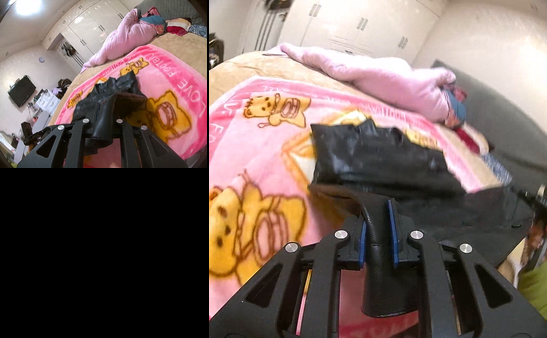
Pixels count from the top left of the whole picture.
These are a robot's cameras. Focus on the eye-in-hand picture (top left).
- How much distance separates the camera from the spot at pixel (x=68, y=105)?
- The z-distance from the camera to the spot at pixel (x=68, y=105) is 0.75 m.
- Would you say the spot at pixel (x=91, y=26) sits under 1 m away from the camera?
- No
- From this vantage point, how far off is the pink duvet at pixel (x=122, y=38)?
- The scene depth at the pink duvet at pixel (x=122, y=38) is 0.70 m.
- How far back from the lens is the spot at pixel (x=145, y=25)?
- The depth of the spot at pixel (x=145, y=25) is 0.62 m.
- How far does the white dresser at pixel (x=47, y=100) lie from the point of view of this shot?
- Seen from the camera, the white dresser at pixel (x=47, y=100) lies at a depth of 1.58 m.
